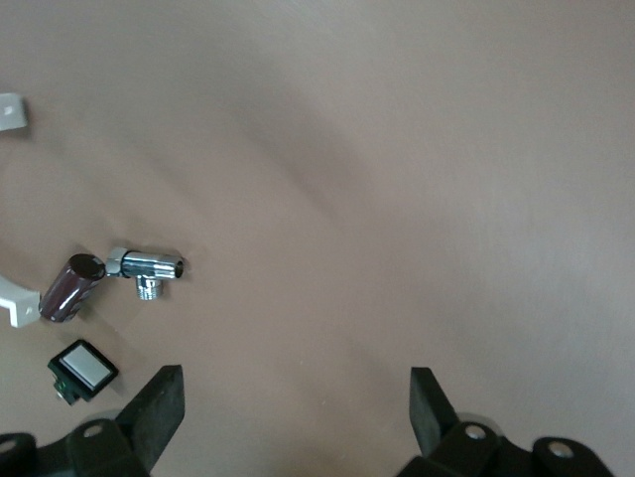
- the chrome fitting at pixel [151, 268] vertical misalignment, end effector frame (cm; use signs: + is up): +2.9
- forward gap from the gripper tips along the gripper's pointing direction to the chrome fitting at pixel [151, 268] (cm): 14.4
- gripper lateral delta to the chrome fitting at pixel [151, 268] (cm; count right as positive): -12.5
